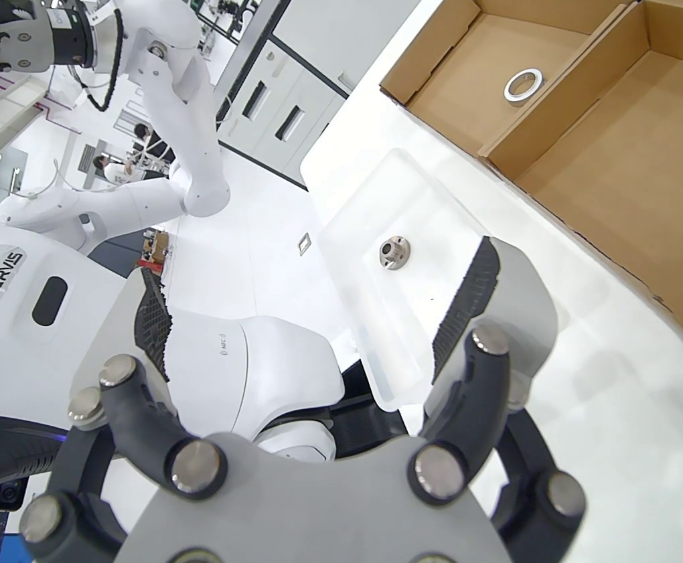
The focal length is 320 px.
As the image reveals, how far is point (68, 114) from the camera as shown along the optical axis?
191.14 inches

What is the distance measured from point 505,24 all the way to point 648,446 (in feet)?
1.929

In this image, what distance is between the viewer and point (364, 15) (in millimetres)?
865

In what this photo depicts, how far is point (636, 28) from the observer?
11.75 inches

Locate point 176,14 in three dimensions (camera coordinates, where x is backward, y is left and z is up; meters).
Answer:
(-0.329, 0.198, 0.317)

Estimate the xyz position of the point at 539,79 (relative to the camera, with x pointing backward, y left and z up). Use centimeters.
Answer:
(-40.0, -26.1, 26.4)

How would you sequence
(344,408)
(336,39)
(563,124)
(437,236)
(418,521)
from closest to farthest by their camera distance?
(418,521)
(563,124)
(437,236)
(344,408)
(336,39)

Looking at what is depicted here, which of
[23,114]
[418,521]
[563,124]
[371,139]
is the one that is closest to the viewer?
[418,521]

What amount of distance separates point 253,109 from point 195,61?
0.606m

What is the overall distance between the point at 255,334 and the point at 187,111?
358 millimetres

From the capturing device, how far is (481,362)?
0.250ft

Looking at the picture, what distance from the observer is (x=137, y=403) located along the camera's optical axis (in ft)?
0.228

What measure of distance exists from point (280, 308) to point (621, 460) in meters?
1.952

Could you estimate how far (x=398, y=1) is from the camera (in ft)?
2.847

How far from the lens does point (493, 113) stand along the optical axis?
0.453 m

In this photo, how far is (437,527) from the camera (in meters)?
0.057

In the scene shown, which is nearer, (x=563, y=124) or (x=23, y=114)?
(x=563, y=124)

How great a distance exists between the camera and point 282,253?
7.505ft

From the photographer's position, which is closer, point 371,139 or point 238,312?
point 371,139

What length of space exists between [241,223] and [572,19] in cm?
307.1

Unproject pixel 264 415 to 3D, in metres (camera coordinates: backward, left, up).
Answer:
(-0.483, 0.120, -0.197)

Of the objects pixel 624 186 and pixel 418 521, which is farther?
pixel 624 186

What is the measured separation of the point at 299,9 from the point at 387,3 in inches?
10.75
